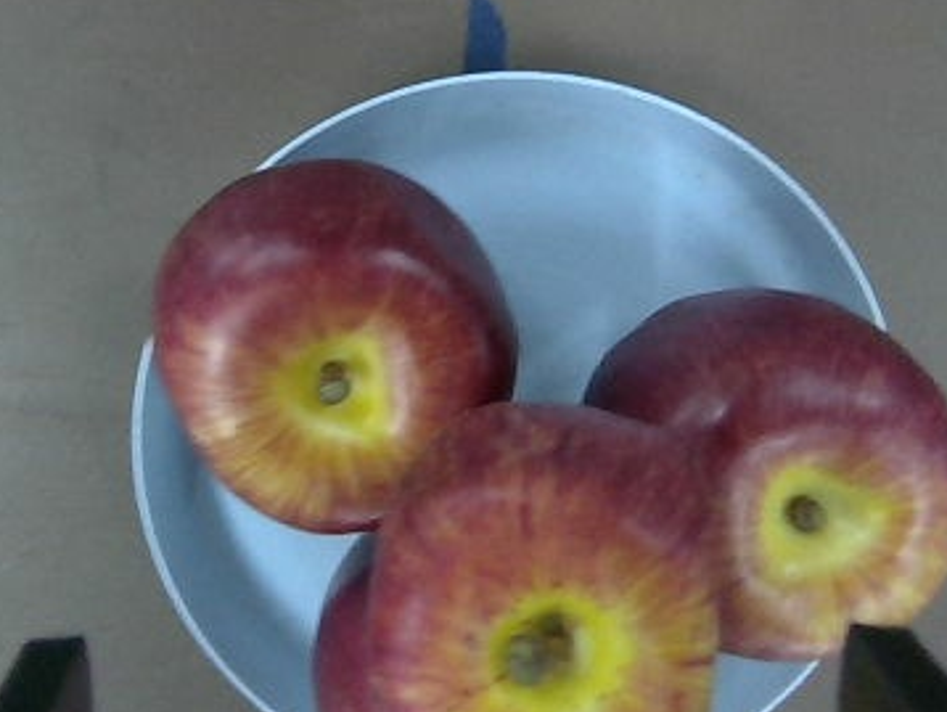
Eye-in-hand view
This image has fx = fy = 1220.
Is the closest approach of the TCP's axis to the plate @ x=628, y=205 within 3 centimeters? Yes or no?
No

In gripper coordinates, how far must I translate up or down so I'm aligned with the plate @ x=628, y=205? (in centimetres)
The gripper's vertical error to the plate @ x=628, y=205, expressed in its own frame, is 4.9 centimeters up.

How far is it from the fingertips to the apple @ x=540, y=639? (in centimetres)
Straight-line range from the fingertips to the apple @ x=540, y=639: 4.0 centimeters.

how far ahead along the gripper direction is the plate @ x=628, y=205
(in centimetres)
Depth-wise, along the approach, the plate @ x=628, y=205 lies in front of the fingers by 13.9 centimeters.

